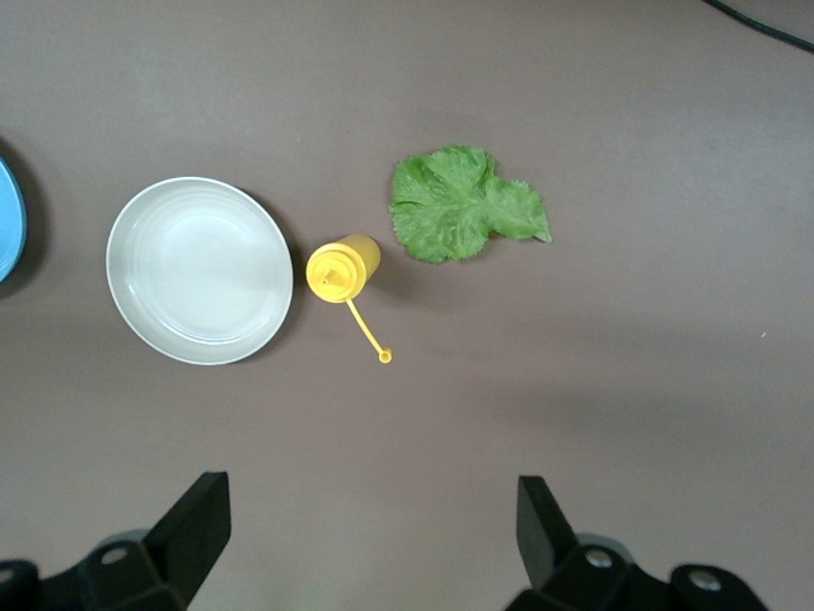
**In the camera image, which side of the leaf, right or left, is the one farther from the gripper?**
Right.

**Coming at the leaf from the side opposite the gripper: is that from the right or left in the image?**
Right.

